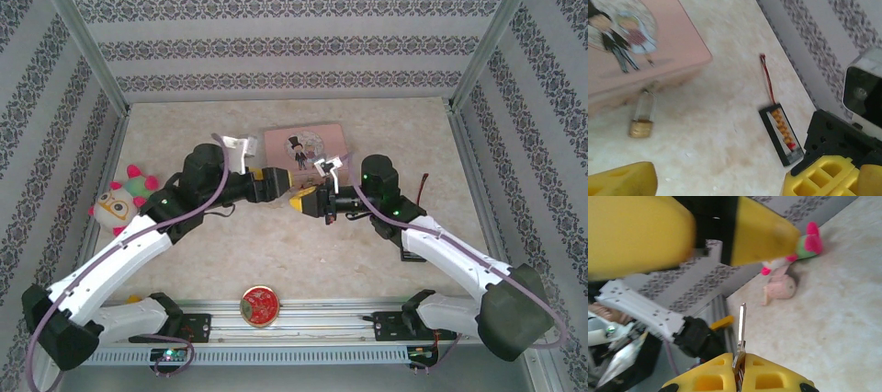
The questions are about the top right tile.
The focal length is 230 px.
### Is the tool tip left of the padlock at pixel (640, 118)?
No

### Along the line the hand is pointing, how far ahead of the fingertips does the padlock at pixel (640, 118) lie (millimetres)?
Approx. 218 millimetres

